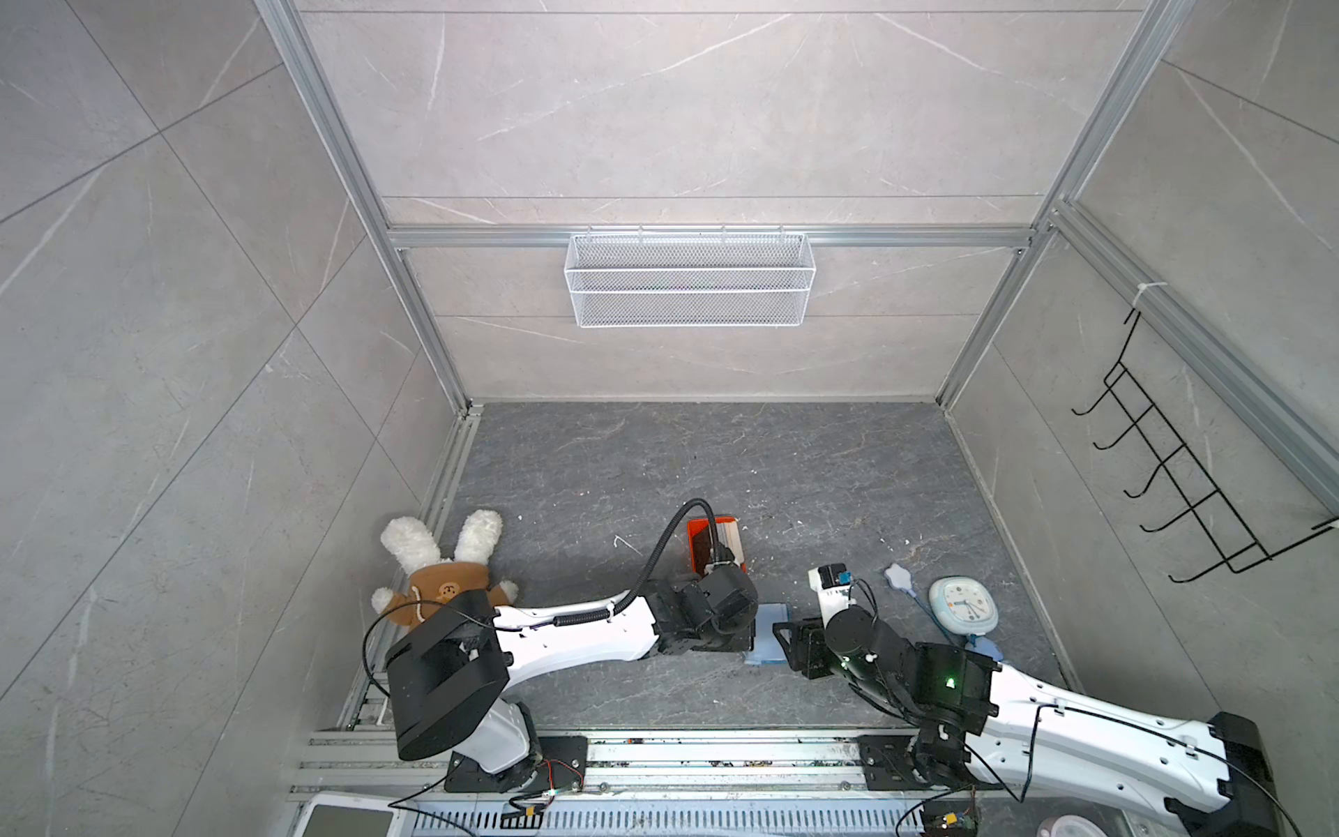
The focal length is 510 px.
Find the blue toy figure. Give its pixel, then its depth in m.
(898, 577), 0.931 m
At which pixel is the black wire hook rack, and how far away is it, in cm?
(1205, 498), 63.8 cm
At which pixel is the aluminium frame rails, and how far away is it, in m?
(1156, 300), 0.692 m
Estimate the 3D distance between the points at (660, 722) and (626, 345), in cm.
75.5
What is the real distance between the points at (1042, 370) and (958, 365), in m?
0.230
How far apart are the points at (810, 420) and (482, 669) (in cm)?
94.3
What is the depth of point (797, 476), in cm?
109.6
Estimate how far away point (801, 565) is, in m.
0.962
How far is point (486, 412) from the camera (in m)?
1.224
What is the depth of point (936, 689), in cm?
54.3
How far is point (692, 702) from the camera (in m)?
0.810
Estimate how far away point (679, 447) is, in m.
1.139
